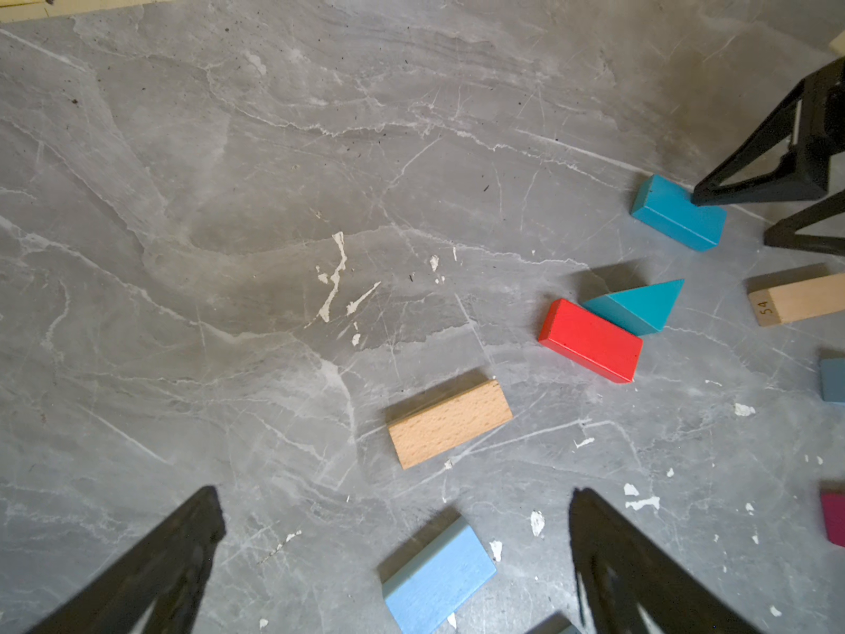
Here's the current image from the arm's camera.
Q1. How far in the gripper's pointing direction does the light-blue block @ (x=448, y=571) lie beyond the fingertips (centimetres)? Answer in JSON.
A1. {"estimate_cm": 5.1}

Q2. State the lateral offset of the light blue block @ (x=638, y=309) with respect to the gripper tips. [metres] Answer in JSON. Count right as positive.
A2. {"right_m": 0.156}

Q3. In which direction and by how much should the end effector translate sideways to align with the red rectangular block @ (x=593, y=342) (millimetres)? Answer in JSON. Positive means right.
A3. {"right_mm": 132}

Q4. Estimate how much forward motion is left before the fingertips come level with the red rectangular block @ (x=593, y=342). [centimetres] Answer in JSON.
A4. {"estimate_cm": 13.3}

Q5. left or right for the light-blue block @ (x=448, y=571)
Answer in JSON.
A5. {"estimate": "right"}

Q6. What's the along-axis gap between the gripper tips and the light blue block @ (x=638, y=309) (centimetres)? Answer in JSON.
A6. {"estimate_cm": 13.5}

